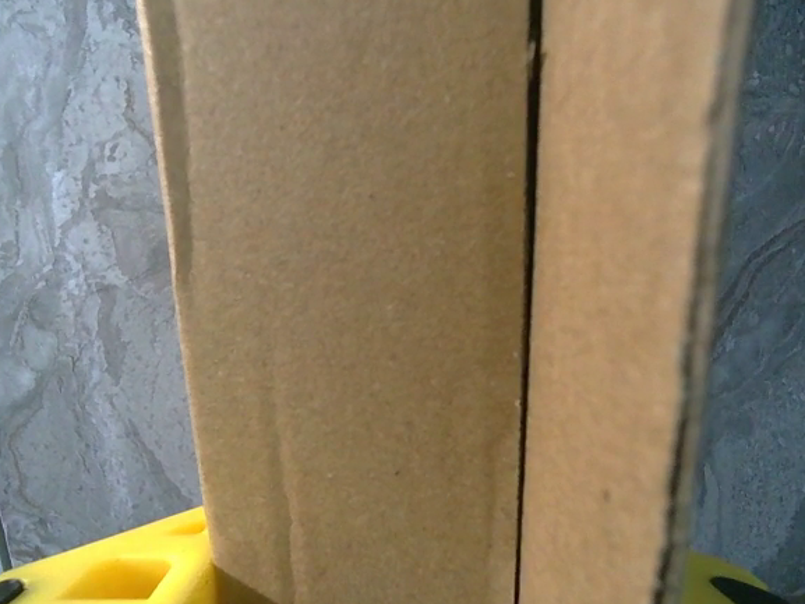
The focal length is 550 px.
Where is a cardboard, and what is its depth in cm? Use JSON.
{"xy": [341, 120], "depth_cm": 5.6}
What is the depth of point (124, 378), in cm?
20.5
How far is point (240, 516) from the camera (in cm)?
6.9
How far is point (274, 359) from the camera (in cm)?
6.3
